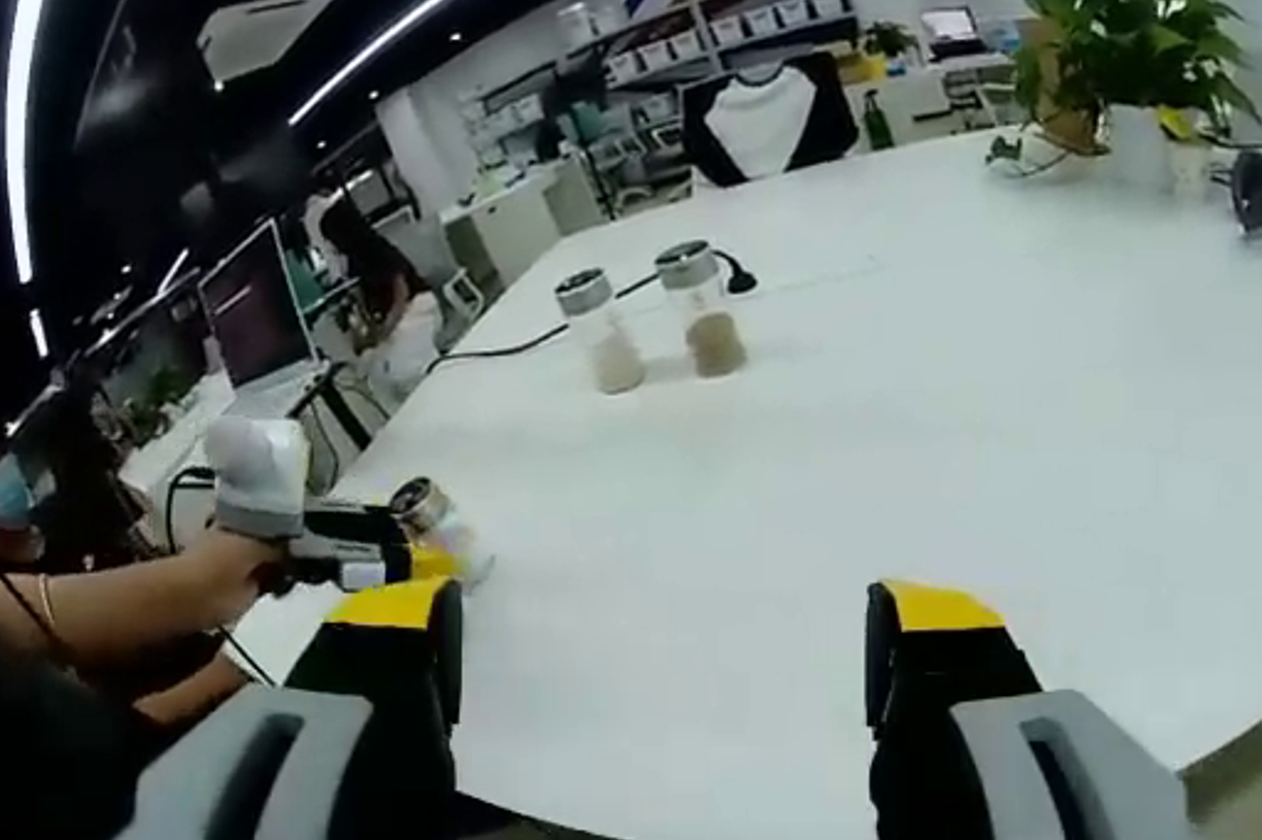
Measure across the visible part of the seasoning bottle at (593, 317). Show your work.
True size ≈ 13.0 cm
Edges: (576, 276), (625, 392)
Apparent size = sqrt((625 - 576)^2 + (392 - 276)^2) = 126 px
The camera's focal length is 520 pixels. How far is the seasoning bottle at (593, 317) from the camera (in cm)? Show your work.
Depth = focal length * true size / apparent size = 520 * 13.0 / 126 = 53.7 cm
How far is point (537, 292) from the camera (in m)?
0.980
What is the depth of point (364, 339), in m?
2.057
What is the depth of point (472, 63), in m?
4.974
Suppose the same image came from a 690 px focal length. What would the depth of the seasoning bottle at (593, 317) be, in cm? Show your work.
Depth = focal length * true size / apparent size = 690 * 13.0 / 126 = 71.2 cm
